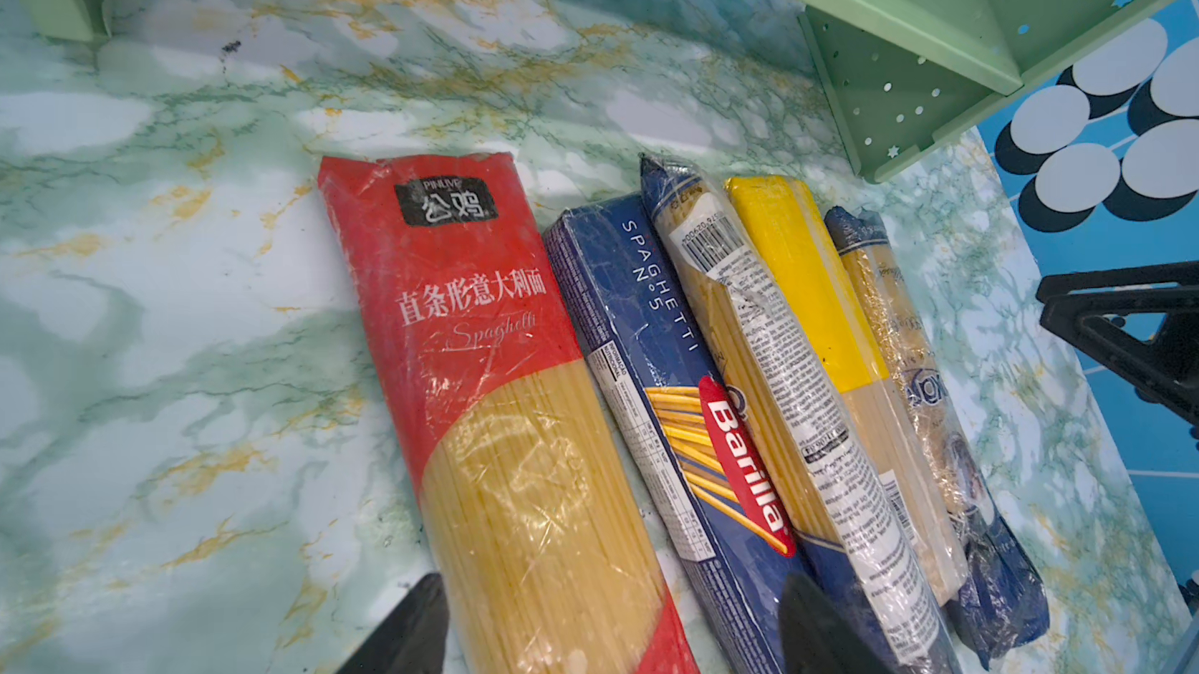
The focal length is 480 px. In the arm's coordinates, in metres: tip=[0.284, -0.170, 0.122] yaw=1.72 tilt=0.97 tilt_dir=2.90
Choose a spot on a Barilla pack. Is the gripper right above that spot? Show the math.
Barilla pack: pixel (645, 350)
Going straight down, the gripper lands at: (481, 575)
Gap right in the image ≈ 0.063 m
Gap up in the image ≈ 0.084 m
Image right, in the arm's axes = (cos(yaw), sin(yaw)) = (cos(1.72), sin(1.72)) = (-0.149, 0.989)
Image up, in the arm's axes = (-sin(yaw), cos(yaw)) = (-0.989, -0.149)
Move = gap right × image right + gap up × image up = 0.063 × (-0.149, 0.989) + 0.084 × (-0.989, -0.149) = (-0.092, 0.050) m
New position = tip + move = (0.284, -0.170) + (-0.092, 0.050) = (0.192, -0.120) m
Distance to move = √((-0.092)² + 0.050²) = 0.105 m
Lined up (within 0.02 m)? 0.105 ≥ 0.02, so no
